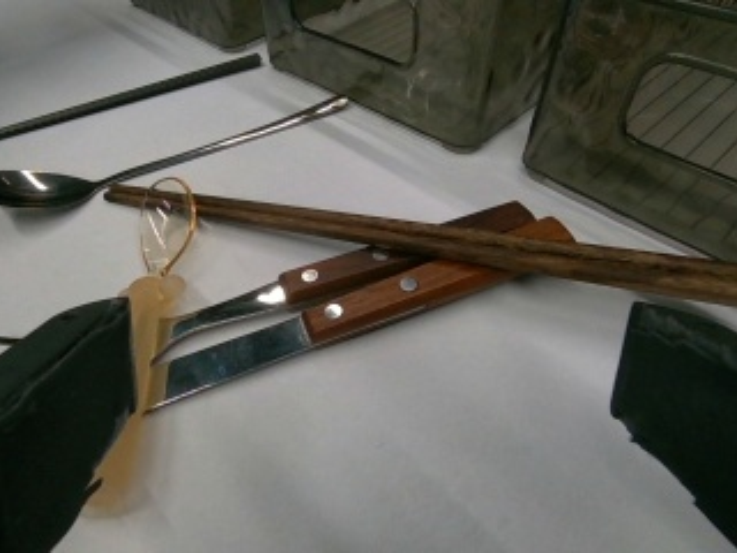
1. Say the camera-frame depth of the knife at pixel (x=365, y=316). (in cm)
Roughly 16.2 centimetres.
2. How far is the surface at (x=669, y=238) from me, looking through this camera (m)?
The depth is 0.194 metres.
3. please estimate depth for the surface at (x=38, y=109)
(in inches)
About 11.0 inches from the camera.
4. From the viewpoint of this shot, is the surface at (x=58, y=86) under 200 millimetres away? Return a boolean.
false
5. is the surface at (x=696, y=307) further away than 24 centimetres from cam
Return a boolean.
false
